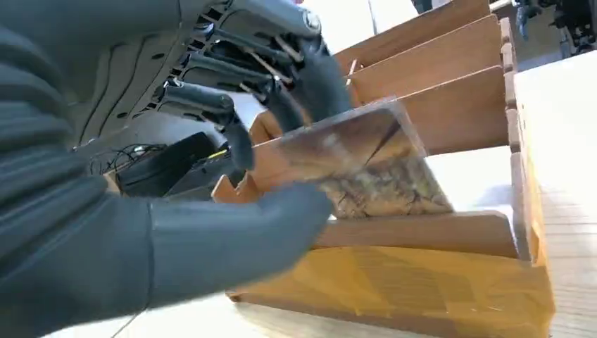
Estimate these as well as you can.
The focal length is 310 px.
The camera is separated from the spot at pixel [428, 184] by 0.110 m.
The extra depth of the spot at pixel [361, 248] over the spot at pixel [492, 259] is 0.034 m.
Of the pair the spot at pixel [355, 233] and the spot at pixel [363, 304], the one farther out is the spot at pixel [363, 304].
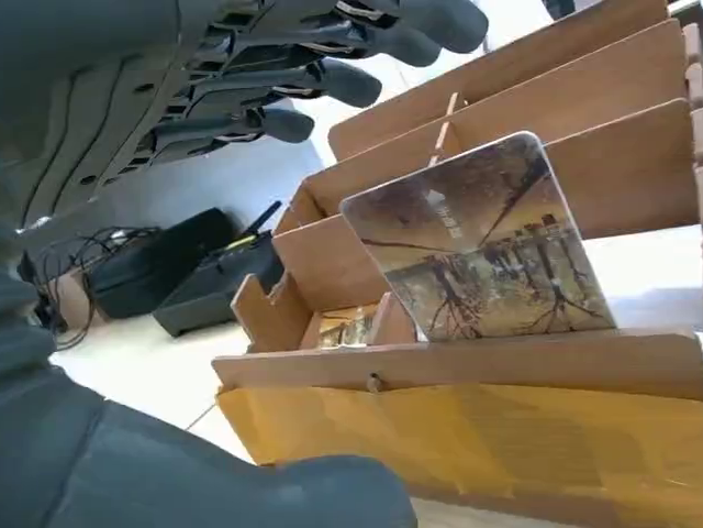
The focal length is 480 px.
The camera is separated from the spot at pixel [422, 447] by 0.163 m.
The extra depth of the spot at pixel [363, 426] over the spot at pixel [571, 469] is 0.045 m.
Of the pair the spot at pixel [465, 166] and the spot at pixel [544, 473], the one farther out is the spot at pixel [544, 473].
